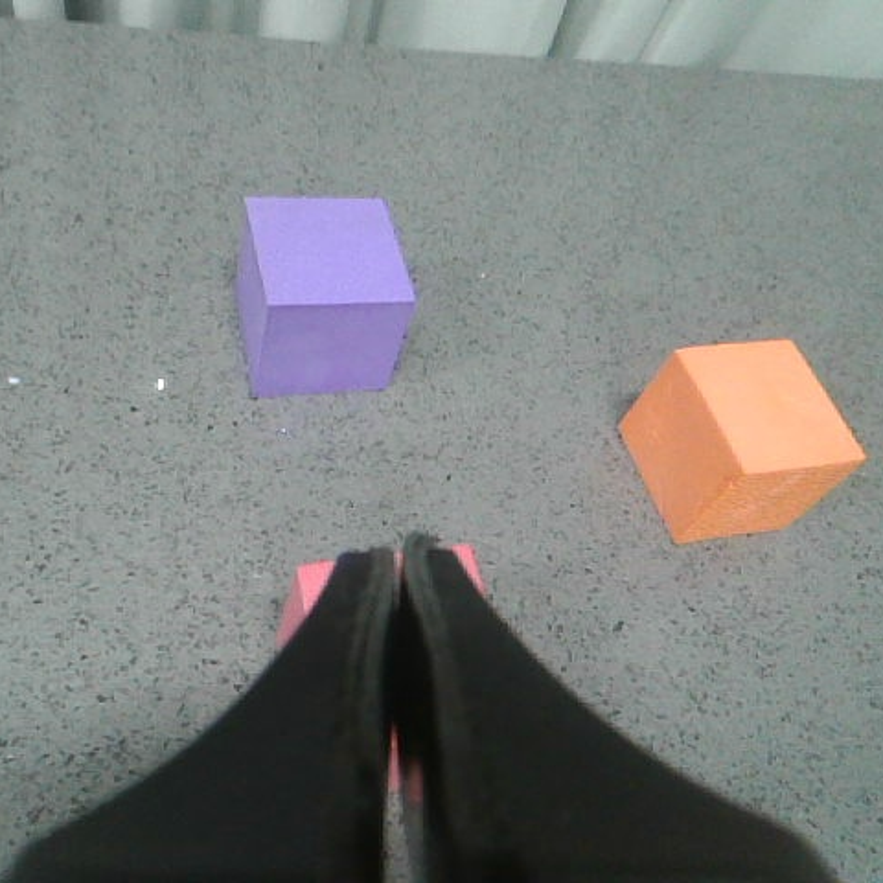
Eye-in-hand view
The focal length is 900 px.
> To grasp the orange cube @ [738, 440], what opening width is needed?
82 mm
